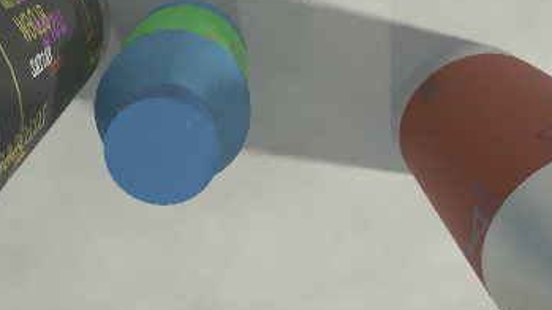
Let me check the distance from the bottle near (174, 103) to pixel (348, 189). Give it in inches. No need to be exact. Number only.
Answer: 6
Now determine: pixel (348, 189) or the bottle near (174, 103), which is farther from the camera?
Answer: pixel (348, 189)
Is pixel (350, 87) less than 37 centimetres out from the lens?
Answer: Yes
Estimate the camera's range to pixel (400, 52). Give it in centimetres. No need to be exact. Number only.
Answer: 26
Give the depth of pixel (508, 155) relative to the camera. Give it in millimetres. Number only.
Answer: 174
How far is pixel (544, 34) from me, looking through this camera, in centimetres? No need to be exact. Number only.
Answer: 26
